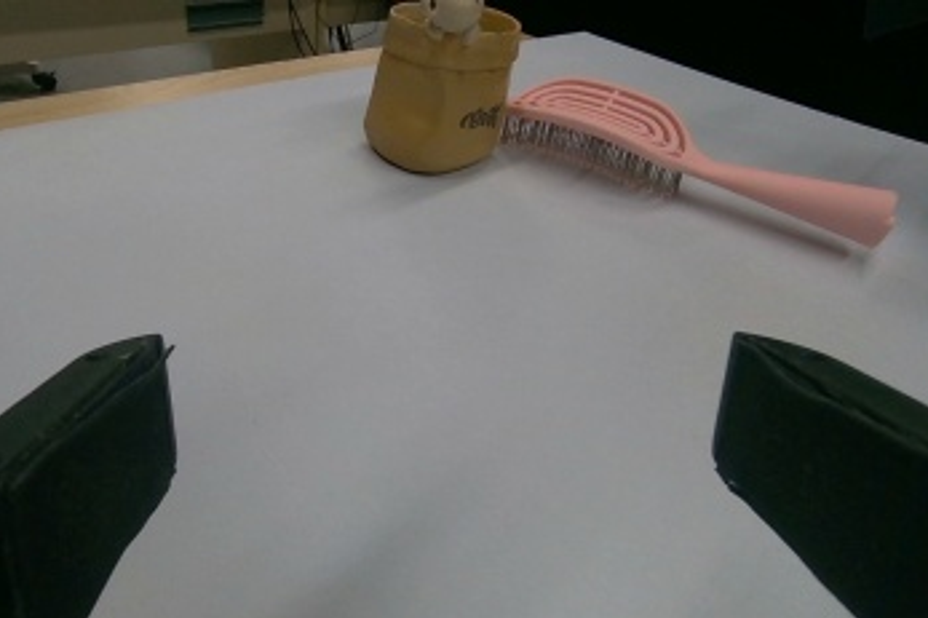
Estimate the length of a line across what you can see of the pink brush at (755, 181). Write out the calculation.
Physical span ~ 21.0 cm
Edge pixels: (520, 98), (888, 228)
Apparent span = sqrt((888 - 520)**2 + (228 - 98)**2) = 390 px
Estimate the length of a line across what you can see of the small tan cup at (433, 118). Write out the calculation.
Physical span ~ 7.2 cm
Edge pixels: (421, 172), (452, 37)
Apparent span = sqrt((452 - 421)**2 + (172 - 37)**2) = 139 px
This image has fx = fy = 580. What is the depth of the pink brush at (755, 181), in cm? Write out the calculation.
Distance = focal length * physical span / apparent span = 580 * 21.0 / 390 = 31.2 cm
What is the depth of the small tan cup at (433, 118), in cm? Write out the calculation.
Distance = focal length * physical span / apparent span = 580 * 7.2 / 139 = 30.0 cm
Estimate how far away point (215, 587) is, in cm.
14.9
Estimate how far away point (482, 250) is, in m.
0.287
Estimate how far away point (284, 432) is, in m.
0.189
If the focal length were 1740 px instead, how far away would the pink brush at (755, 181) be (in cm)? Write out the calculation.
Distance = focal length * physical span / apparent span = 1740 * 21.0 / 390 = 93.7 cm
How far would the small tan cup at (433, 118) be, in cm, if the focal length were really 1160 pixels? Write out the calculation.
Distance = focal length * physical span / apparent span = 1160 * 7.2 / 139 = 60.1 cm
